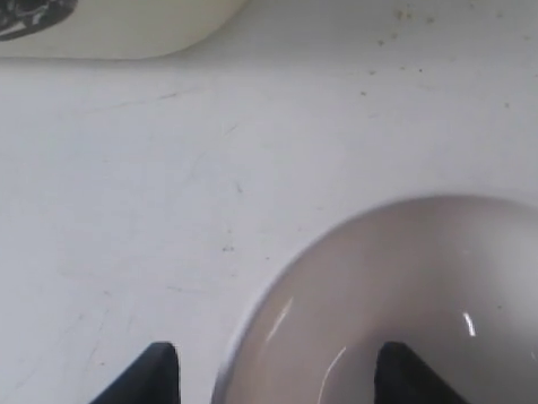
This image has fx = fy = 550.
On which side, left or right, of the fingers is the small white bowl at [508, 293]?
right
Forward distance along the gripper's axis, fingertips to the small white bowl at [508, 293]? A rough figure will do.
0.03 m more.
